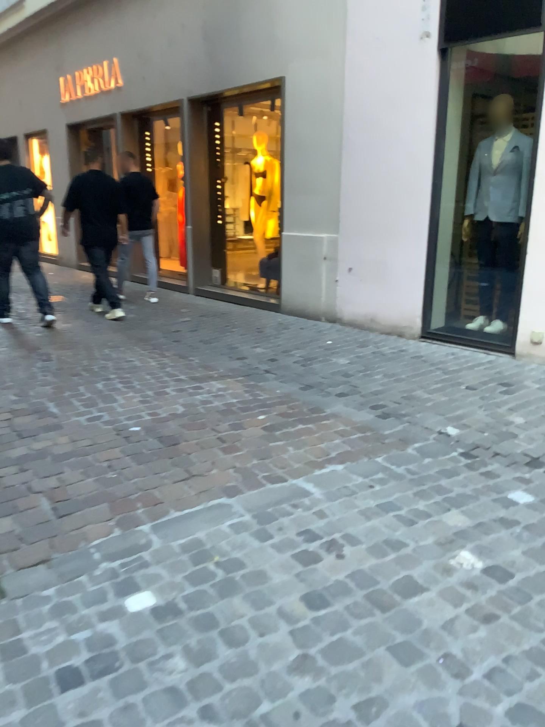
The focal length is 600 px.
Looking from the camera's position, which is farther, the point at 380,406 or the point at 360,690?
the point at 380,406

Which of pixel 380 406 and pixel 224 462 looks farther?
pixel 380 406

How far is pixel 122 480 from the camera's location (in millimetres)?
2625

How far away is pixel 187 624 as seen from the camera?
175 cm

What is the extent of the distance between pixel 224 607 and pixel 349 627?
1.24ft

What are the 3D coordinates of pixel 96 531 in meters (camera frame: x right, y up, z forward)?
(-0.65, -0.65, 2.24)

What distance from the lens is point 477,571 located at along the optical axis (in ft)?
6.59

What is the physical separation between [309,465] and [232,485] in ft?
1.33

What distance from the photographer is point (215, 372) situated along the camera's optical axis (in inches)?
169

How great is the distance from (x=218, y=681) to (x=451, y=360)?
3546 mm

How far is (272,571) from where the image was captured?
199 centimetres

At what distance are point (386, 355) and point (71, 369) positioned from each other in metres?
2.41

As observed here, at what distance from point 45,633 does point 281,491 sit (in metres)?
1.09

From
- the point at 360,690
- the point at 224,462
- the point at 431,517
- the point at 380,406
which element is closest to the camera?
the point at 360,690

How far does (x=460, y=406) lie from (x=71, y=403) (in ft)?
7.69

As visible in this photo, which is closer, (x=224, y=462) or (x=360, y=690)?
(x=360, y=690)

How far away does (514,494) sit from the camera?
255 cm

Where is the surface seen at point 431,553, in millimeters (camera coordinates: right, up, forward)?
(560, -694, 2102)

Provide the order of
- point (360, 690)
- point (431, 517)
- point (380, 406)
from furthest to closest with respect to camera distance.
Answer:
point (380, 406) > point (431, 517) > point (360, 690)

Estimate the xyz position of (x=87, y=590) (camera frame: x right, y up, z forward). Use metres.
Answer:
(-0.58, -0.74, 1.90)

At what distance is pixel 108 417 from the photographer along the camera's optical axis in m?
3.36

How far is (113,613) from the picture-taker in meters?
1.79

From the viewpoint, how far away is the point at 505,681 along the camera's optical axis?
1.54m
